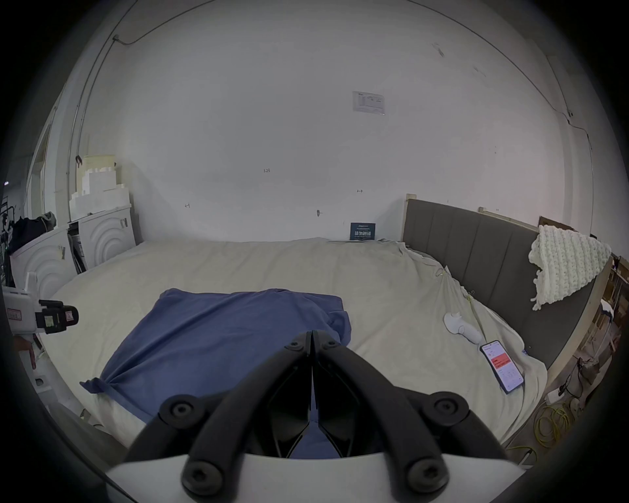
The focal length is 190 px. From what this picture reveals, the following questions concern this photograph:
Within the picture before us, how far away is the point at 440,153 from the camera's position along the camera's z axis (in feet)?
3.45

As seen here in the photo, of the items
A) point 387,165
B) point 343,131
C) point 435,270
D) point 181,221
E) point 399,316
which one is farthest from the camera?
point 181,221

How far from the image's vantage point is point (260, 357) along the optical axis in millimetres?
354

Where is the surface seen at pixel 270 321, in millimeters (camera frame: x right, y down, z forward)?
(-119, 186, 465)

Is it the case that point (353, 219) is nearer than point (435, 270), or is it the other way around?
point (435, 270)

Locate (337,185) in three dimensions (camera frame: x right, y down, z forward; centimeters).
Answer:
(14.9, -43.1, 115.2)

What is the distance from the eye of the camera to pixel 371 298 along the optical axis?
565 millimetres

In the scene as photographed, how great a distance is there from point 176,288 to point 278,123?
1.10 metres

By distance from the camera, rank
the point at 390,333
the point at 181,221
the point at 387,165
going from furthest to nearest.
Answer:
the point at 181,221, the point at 387,165, the point at 390,333

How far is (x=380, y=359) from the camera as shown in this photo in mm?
350

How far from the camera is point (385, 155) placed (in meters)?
1.08

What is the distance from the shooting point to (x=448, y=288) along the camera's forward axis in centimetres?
55.6

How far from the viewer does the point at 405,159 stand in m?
1.08

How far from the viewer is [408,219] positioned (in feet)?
3.52

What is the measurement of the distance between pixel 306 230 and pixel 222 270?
0.65 metres

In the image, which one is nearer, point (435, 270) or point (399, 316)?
point (399, 316)

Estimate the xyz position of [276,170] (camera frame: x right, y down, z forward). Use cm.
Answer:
(-24.6, -52.3, 111.0)

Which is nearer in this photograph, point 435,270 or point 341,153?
point 435,270

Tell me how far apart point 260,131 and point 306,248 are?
82.0cm

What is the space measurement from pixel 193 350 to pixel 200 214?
1.13m

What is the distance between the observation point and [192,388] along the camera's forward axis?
0.25m

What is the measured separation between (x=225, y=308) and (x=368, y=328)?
0.41 meters

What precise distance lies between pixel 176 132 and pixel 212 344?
1.51m
